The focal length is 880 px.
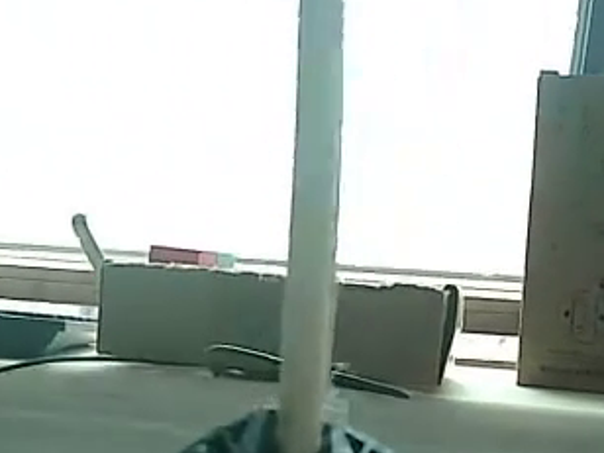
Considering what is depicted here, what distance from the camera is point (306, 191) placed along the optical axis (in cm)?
12.6

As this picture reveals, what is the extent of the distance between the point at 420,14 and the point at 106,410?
475 mm

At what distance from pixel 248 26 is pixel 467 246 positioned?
11.28 inches

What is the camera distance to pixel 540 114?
19.76 inches

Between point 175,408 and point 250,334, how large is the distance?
0.053 m

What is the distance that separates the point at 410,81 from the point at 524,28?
10.8 centimetres

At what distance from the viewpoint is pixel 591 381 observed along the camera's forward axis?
48.5 centimetres

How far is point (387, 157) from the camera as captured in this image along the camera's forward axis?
2.699 feet

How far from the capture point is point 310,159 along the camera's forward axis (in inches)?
4.95

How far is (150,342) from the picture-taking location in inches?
18.20

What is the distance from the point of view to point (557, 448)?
41.9 cm

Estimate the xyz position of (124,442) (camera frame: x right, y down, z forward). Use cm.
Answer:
(-9.2, 11.3, 46.2)

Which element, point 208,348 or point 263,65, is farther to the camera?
point 263,65

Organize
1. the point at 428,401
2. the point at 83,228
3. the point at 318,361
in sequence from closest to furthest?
the point at 318,361
the point at 428,401
the point at 83,228

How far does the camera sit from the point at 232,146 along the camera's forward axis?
847 mm

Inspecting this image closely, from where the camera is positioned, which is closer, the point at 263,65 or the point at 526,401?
the point at 526,401

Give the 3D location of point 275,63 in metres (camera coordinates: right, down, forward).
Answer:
(-0.024, -0.148, 0.817)

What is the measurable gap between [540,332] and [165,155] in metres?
0.470

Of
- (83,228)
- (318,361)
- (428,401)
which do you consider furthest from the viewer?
(83,228)

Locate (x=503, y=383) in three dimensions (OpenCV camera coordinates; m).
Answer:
(0.112, 0.088, 0.486)

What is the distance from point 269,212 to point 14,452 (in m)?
0.426

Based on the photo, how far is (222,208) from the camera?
0.867m

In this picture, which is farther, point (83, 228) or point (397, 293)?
point (83, 228)
